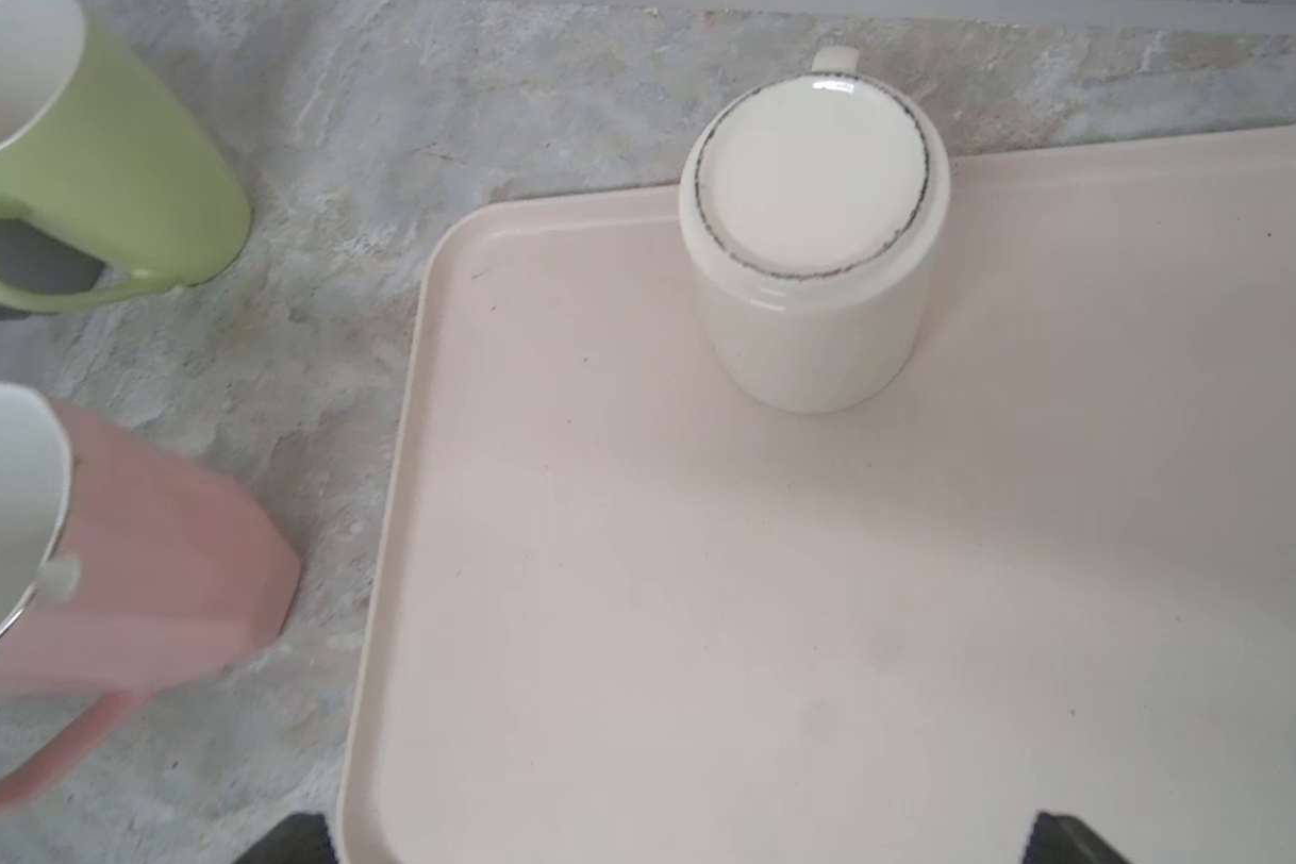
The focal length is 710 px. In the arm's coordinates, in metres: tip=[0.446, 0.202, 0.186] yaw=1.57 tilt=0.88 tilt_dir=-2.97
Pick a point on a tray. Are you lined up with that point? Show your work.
Tray: pixel (1070, 645)
Going straight down, the gripper lands at: (779, 792)
Error right in the picture ≈ 0.102 m
Error up in the picture ≈ 0.044 m
Picture right, in the arm's axes = (cos(yaw), sin(yaw)) = (cos(1.57), sin(1.57)) = (0.001, 1.000)
Picture up, in the arm's axes = (-sin(yaw), cos(yaw)) = (-1.000, 0.001)
Move = error right * picture right + error up * picture up = 0.102 * (0.001, 1.000) + 0.044 * (-1.000, 0.001) = (-0.044, 0.102) m
Target = tip + move = (0.446, 0.202) + (-0.044, 0.102) = (0.402, 0.304) m
Distance to move = sqrt((-0.044)^2 + 0.102^2) = 0.111 m
Lined up (within 0.02 m)? 0.111 >= 0.02, so no
